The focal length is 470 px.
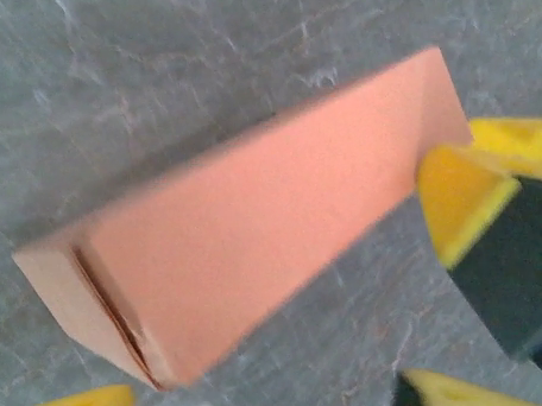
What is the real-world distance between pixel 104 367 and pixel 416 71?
0.565 ft

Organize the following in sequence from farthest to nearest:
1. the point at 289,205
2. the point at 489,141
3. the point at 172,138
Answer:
the point at 172,138, the point at 489,141, the point at 289,205

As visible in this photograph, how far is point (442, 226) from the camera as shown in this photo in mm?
148

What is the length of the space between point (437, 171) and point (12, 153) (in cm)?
15.8

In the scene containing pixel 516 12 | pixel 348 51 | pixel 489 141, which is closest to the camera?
pixel 489 141

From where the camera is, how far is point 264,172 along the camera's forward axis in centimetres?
12.4

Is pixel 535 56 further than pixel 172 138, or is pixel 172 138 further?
pixel 535 56

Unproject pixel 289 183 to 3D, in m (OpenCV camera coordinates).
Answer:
(0.005, -0.005, 0.128)

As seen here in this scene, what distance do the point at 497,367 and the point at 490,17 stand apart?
29.6cm

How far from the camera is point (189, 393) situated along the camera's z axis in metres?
0.219

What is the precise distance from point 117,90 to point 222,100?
0.180 ft

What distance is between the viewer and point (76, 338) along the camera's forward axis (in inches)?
6.94

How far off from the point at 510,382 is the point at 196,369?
0.381 metres

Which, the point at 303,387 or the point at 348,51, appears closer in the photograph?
the point at 303,387

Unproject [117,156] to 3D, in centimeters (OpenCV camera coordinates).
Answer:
(-6.8, -2.1, 20.6)

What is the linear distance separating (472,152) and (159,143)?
13.5 centimetres

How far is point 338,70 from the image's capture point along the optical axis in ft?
0.962

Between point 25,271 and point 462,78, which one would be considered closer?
point 25,271

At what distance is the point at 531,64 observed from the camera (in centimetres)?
45.2

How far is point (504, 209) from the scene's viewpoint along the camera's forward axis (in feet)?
0.431

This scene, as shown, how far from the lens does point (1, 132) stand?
0.586ft

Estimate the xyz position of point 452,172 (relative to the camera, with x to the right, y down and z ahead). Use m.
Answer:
(0.056, -0.009, 0.148)

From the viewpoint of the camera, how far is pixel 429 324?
0.332 meters
